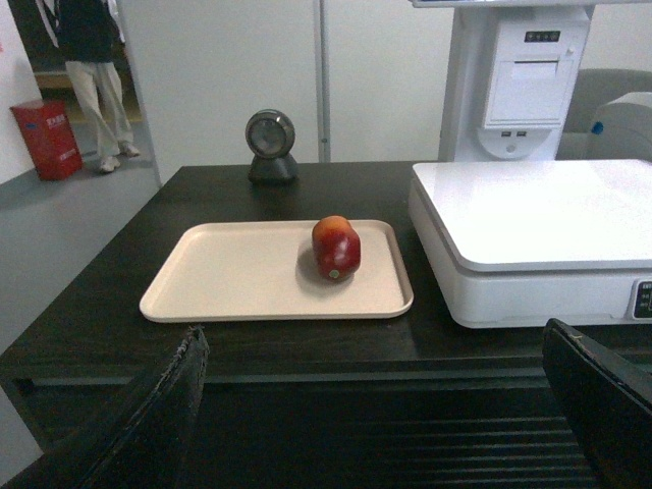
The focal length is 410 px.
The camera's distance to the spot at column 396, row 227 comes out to 61.5 centimeters.
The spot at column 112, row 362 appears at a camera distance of 39.0 centimeters.
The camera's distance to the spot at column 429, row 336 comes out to 41.1 centimeters.
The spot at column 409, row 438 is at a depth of 42.1 centimeters.
